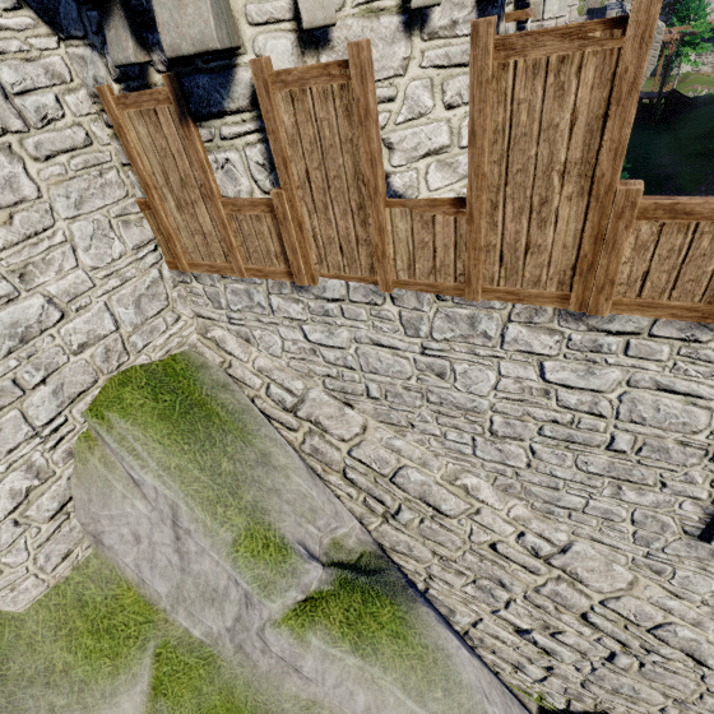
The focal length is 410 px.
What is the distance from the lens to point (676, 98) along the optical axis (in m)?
42.3

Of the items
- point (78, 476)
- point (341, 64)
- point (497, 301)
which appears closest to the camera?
point (341, 64)

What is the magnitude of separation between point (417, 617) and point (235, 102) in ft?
22.0

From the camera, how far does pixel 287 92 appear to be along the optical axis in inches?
142

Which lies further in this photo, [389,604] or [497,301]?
[389,604]

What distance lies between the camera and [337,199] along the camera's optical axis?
13.4 ft

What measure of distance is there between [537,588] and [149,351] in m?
7.05

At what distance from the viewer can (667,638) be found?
609cm

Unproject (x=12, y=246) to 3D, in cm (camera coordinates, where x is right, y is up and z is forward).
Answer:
(-352, 112, 416)

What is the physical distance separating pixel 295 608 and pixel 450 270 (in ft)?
14.2

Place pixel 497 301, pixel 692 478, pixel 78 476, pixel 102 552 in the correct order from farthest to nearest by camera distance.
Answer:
pixel 102 552, pixel 78 476, pixel 692 478, pixel 497 301

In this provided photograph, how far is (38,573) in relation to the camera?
4.93 m

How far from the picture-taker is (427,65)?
4314mm

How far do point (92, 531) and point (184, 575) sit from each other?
1.32 meters

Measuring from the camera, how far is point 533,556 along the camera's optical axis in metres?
6.27

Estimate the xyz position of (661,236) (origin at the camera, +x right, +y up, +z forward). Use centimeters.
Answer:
(233, 92, 313)

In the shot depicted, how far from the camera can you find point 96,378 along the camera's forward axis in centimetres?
517

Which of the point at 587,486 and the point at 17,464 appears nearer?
the point at 17,464

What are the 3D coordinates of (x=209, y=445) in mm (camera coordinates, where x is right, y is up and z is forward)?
(-1957, -1180, 5421)

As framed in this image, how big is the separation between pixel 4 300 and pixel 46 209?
106cm

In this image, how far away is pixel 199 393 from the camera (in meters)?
5.94

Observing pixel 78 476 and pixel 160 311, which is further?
pixel 160 311

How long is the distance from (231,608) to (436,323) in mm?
4299
